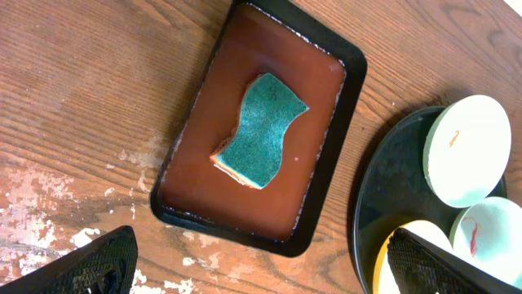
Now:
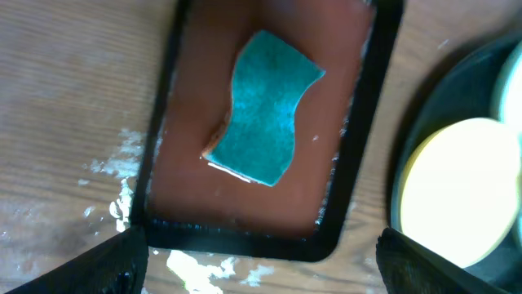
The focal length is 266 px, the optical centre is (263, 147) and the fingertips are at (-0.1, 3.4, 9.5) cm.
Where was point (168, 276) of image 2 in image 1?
[160, 260]
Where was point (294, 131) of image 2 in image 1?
[282, 149]
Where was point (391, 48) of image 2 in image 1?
[357, 100]
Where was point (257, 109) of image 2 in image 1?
[258, 127]
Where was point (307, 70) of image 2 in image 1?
[296, 105]
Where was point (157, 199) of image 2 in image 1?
[168, 189]
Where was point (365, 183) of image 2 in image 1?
[332, 202]
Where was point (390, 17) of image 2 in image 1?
[355, 79]
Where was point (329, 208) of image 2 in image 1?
[303, 216]
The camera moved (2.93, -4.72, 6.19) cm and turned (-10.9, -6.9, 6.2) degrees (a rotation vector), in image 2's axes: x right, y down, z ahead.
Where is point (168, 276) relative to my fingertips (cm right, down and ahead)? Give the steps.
Same point in image 1: (160, 260)
Lens distortion: small
Without the rotation = (160, 260) rotated by (10.9, 6.9, -6.2) degrees = (209, 209)
Shift in y = 209 − 276 = -67 px
Pixels from centre = 209 − 147 = 62 px
Depth = (focal length × move down − pixels from centre × move ahead) / shift = (266 × (-4.72) − 62 × 6.19) / (-67) = (-1255.52 − 383.78) / (-67) = -1639.3 / (-67) = 24.5 cm
Right of the camera = (x − centre x) × depth / focal length = (168 − 263) × 24.5 / 266 = -8.8 cm
Down from the camera = (y − centre y) × depth / focal length = (276 − 147) × 24.5 / 266 = 11.9 cm
From the fingertips = (right, down, depth) − fingertips = (-8.8, 11.9, 24.5) − (-0.1, 3.4, 9.5) = (-8.7, 8.5, 15.0) cm
Is that point where the fingertips would close? no
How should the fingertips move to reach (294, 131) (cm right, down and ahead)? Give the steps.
Same point in image 1: (282, 149)
Lens distortion: small
Without the rotation = (282, 149) rotated by (10.9, 6.9, -6.2) degrees = (313, 94)
Shift in y = 94 − 131 = -37 px
Pixels from centre = 94 − 147 = -53 px
Depth = (focal length × move down − pixels from centre × move ahead) / shift = (266 × (-4.72) − (-53) × 6.19) / (-37) = (-1255.52 − (-328.07)) / (-37) = -927.45 / (-37) = 25.1 cm
Right of the camera = (x − centre x) × depth / focal length = (294 − 263) × 25.1 / 266 = 2.9 cm
Down from the camera = (y − centre y) × depth / focal length = (131 − 147) × 25.1 / 266 = -1.5 cm
From the fingertips = (right, down, depth) − fingertips = (2.9, -1.5, 25.1) − (-0.1, 3.4, 9.5) = (3.0, -4.9, 15.6) cm
Is that point where the fingertips would close? no
